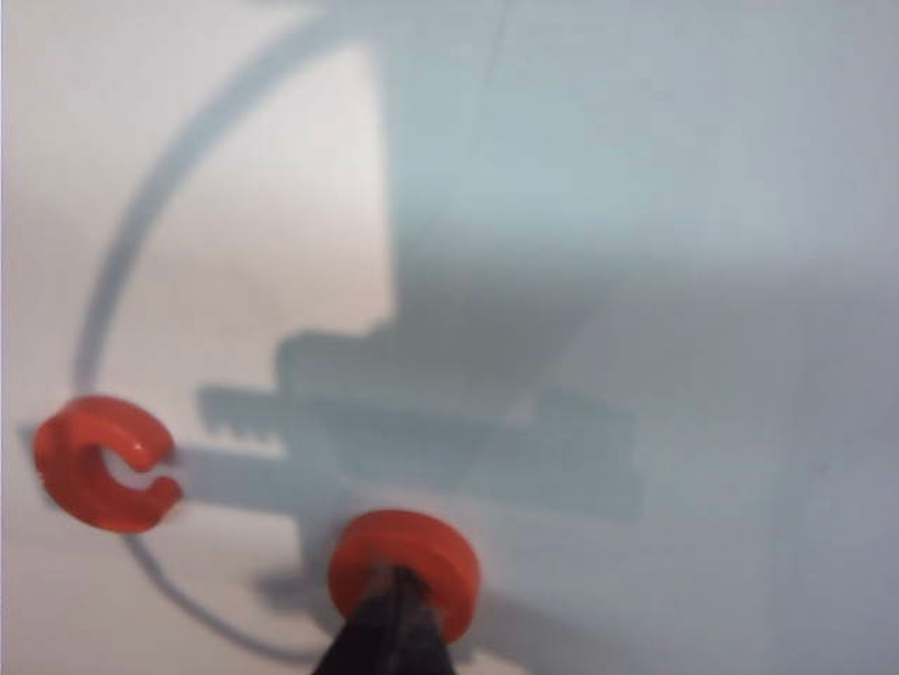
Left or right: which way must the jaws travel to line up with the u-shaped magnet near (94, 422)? Left.
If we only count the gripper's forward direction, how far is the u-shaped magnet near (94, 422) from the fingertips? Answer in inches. 0.5 in.
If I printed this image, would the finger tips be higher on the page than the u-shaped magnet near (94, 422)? No.
